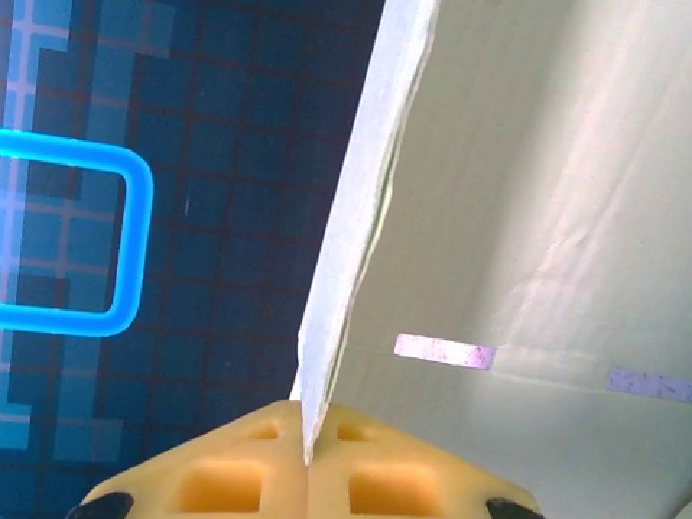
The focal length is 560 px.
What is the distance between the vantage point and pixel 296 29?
36.8cm

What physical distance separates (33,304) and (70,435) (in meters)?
0.100

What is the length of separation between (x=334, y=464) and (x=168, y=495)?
2.0 centimetres

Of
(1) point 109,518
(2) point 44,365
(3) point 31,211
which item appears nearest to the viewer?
(1) point 109,518

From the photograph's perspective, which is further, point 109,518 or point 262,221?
point 262,221

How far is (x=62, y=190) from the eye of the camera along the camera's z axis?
1.159ft

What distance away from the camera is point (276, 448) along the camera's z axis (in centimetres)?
7.8

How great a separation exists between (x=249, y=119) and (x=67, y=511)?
314mm

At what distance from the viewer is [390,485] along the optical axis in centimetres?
7.3

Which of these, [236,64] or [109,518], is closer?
[109,518]

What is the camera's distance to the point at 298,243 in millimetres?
402

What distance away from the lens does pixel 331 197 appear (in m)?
0.401

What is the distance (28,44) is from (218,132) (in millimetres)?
130

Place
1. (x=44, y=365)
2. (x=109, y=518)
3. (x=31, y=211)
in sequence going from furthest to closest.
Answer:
1. (x=44, y=365)
2. (x=31, y=211)
3. (x=109, y=518)

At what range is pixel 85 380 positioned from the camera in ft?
1.267

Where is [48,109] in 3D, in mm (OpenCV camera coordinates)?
(-190, -96, 340)

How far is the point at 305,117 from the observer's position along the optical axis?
0.383 meters

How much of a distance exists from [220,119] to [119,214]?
9.3cm

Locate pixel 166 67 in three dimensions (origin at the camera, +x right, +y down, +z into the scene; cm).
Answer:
(-11.7, -12.5, 35.2)

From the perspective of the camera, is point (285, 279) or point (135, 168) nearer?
point (135, 168)

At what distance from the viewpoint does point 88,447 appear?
0.398 metres

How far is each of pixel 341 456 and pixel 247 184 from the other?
0.326 m

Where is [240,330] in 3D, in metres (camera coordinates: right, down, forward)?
(-0.077, 0.051, 0.407)
